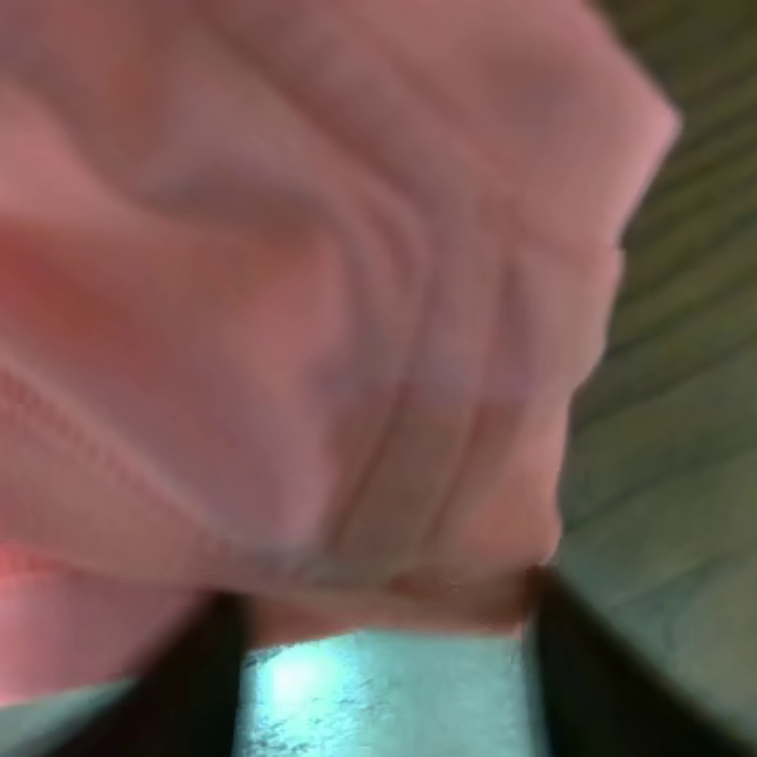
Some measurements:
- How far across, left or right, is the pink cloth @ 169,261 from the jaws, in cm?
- Left 2.9 centimeters
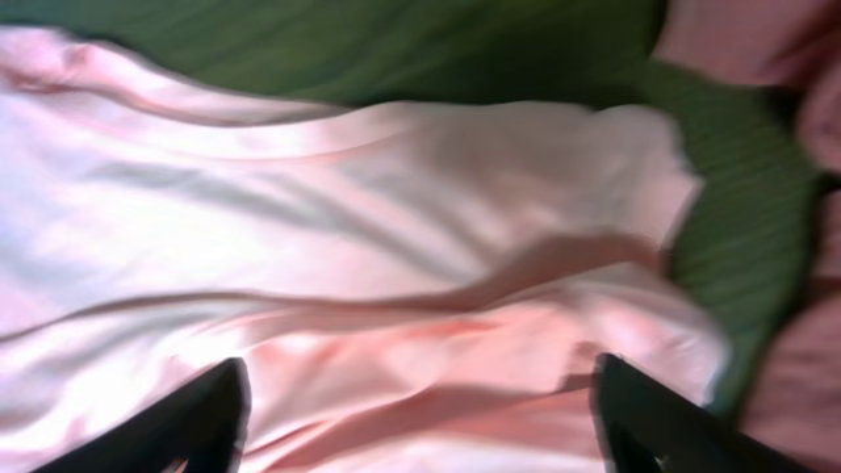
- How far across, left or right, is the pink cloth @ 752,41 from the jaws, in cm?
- Right 13.9 centimeters
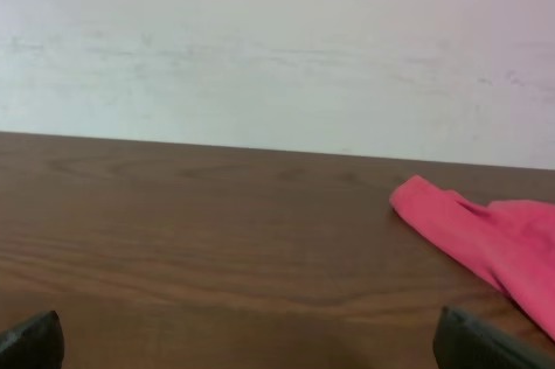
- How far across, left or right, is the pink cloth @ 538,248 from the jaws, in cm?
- Right 30.0 centimeters
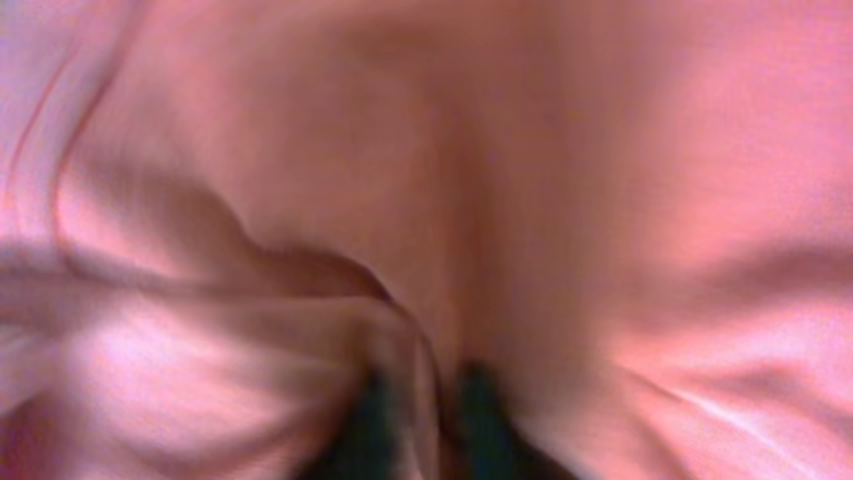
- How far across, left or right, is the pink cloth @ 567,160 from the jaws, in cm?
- Right 3.1 centimeters
